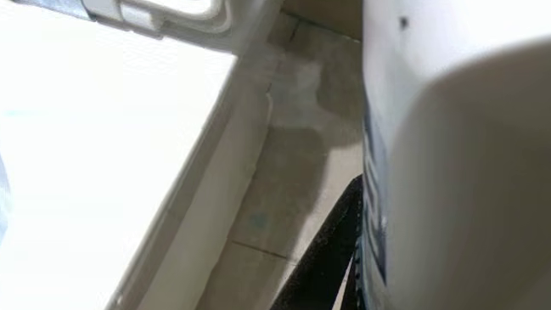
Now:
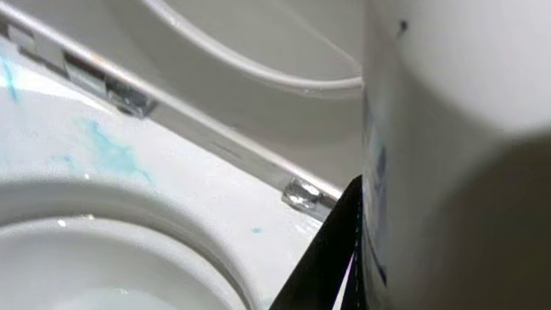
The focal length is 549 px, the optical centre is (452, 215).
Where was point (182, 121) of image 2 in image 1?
out of view
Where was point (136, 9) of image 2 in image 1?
out of view
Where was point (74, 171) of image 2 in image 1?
out of view
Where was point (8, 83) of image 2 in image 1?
out of view
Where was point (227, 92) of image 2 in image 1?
out of view
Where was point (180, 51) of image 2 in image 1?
out of view
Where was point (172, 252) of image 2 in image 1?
out of view
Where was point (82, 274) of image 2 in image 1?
out of view
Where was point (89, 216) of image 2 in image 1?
out of view
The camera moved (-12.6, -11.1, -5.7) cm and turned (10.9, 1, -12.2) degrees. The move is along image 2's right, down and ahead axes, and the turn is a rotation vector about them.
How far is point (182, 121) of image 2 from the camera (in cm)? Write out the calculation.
Match in image 1: out of view, so can't triangulate
Depth by eye ≈ 37.5 cm
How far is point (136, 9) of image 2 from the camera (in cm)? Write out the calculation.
Match in image 1: out of view, so can't triangulate
Depth by eye ≈ 30.9 cm
